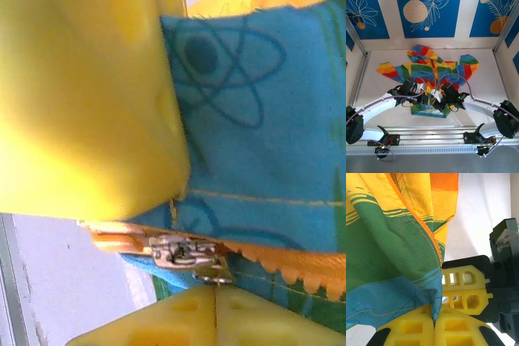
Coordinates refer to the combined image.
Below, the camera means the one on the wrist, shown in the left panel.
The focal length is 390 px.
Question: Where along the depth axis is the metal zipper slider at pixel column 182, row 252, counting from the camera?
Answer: ~78 mm

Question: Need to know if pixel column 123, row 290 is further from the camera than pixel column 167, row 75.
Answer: yes

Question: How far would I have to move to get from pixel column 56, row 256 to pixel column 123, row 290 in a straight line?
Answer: ~45 mm

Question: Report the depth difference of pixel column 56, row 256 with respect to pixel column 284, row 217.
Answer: ~145 mm

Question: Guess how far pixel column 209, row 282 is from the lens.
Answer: ~88 mm

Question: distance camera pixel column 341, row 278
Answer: ~73 mm

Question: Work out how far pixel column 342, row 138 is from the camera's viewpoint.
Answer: ~67 mm

